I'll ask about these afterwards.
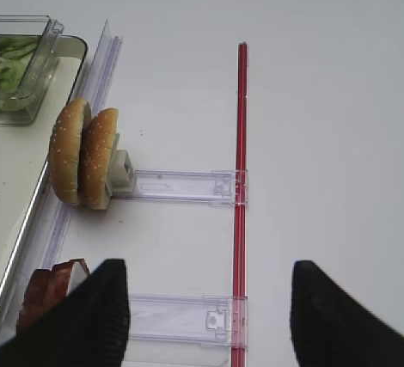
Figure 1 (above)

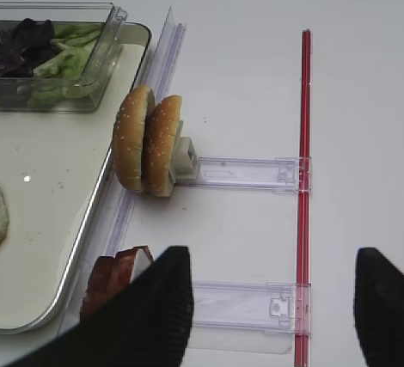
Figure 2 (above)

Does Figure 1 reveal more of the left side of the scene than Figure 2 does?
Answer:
no
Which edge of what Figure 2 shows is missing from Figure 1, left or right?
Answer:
left
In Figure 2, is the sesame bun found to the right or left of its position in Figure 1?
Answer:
right
